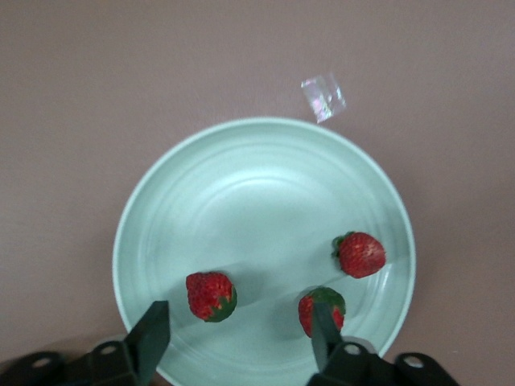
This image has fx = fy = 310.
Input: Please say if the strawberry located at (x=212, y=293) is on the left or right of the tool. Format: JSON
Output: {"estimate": "left"}
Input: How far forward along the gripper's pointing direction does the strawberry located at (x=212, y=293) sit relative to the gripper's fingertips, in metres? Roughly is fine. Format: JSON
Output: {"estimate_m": 0.04}
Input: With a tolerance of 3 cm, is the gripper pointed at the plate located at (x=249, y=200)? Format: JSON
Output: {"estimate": false}
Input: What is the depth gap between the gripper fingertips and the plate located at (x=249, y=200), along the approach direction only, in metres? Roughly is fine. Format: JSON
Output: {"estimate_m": 0.06}
